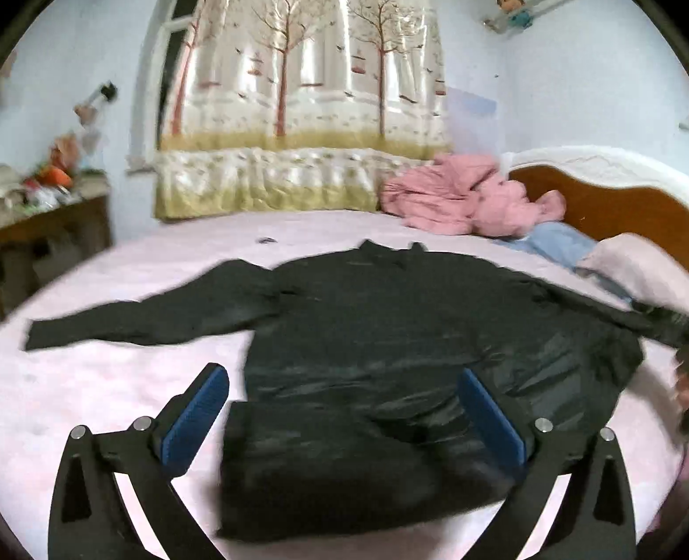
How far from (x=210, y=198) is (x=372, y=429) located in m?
1.257

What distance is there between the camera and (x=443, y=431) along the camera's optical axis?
18.1 cm

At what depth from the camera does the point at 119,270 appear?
0.521 m

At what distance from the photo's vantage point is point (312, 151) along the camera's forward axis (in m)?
1.200

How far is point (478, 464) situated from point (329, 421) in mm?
124

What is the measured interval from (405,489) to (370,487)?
2.3cm

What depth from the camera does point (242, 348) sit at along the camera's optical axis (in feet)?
0.981

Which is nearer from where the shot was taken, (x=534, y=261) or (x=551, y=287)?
(x=551, y=287)

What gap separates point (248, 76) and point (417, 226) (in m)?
1.094

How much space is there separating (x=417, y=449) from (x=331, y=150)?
4.182 feet

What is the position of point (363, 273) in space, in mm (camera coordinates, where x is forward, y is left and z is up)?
(512, -35, 12)

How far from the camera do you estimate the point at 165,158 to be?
966 millimetres

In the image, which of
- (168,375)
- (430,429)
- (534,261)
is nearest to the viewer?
(430,429)

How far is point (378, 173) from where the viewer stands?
50.01 inches

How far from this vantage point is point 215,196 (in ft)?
3.752

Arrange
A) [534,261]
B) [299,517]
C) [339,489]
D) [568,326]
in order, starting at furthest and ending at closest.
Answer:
[534,261], [568,326], [339,489], [299,517]

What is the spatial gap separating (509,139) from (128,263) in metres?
2.000

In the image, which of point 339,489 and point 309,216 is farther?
point 309,216

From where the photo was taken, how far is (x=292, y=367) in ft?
0.835

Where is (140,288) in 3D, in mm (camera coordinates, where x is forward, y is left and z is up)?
(434, 413, -14)

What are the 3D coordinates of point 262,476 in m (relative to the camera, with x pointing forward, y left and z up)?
(0.142, 0.056, -0.133)

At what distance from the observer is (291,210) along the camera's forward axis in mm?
1303
